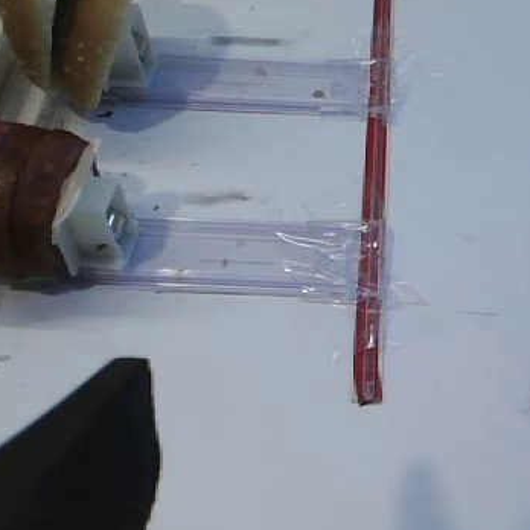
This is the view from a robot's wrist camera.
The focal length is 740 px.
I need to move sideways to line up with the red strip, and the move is 1.0 cm to the right.
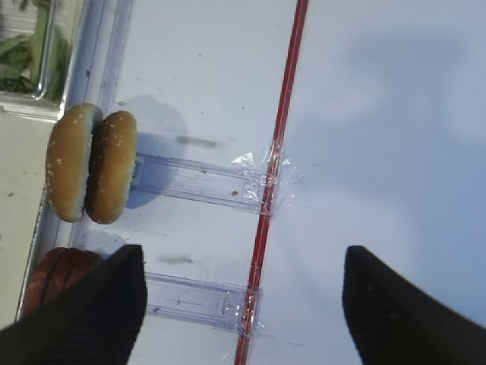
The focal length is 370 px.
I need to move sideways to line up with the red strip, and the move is 3.7 cm to the right.
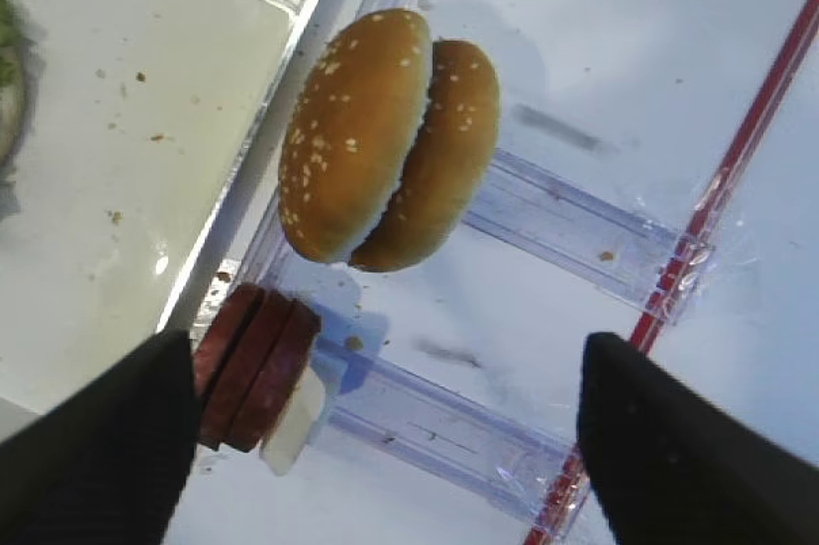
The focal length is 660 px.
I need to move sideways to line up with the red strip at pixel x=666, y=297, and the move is 12.5 cm to the right.
